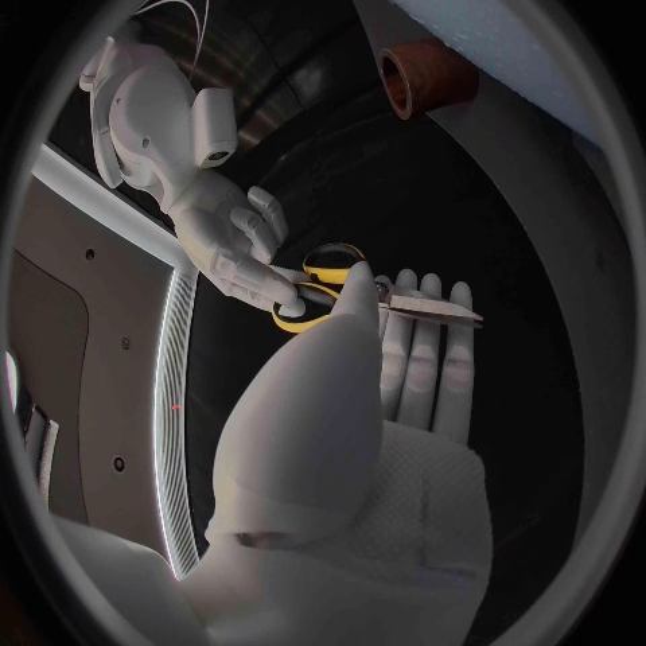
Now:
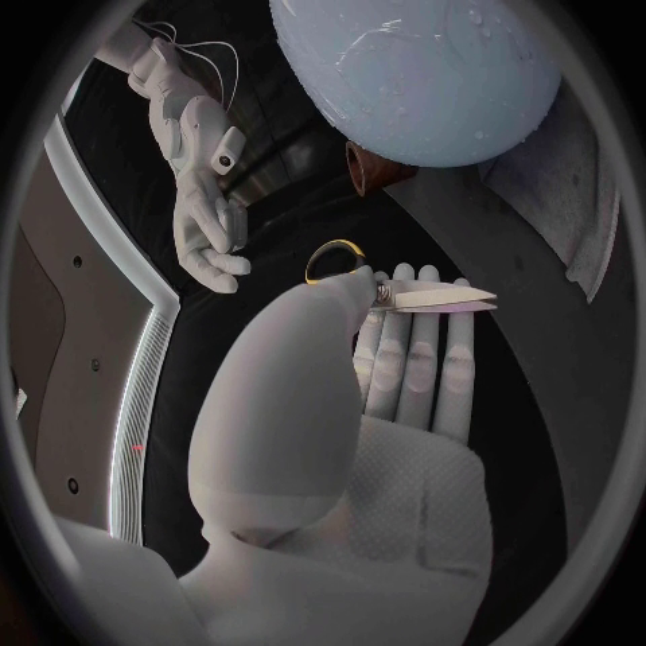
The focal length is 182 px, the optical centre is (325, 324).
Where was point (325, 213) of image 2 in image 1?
[346, 139]
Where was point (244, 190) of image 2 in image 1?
[251, 127]
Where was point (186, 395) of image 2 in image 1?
[216, 351]
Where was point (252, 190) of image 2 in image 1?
[260, 125]
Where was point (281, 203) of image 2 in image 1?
[295, 135]
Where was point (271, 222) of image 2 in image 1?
[286, 157]
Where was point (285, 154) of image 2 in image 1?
[294, 80]
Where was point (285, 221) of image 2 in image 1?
[302, 153]
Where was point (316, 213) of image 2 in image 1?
[336, 140]
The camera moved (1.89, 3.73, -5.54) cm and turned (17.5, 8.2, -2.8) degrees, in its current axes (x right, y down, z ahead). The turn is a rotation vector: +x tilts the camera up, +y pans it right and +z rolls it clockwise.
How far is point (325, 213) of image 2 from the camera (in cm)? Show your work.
In image 1: (346, 139)
Lens distortion: too large to triangulate
Estimated depth ≈ 107.3 cm
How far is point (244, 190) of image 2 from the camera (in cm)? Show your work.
In image 1: (251, 127)
Lens distortion: too large to triangulate
Estimated depth ≈ 98.1 cm
